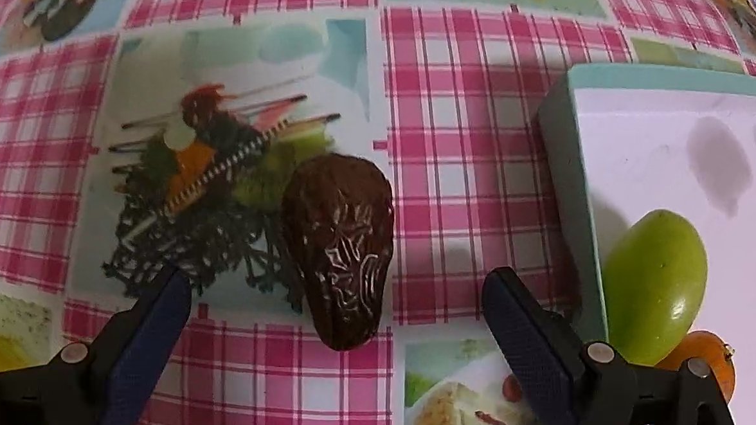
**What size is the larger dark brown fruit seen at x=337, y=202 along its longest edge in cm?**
5.5 centimetres.

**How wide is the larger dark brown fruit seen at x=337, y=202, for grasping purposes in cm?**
2.8 centimetres.

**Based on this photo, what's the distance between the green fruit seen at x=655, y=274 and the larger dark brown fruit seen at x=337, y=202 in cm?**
9.3 centimetres.

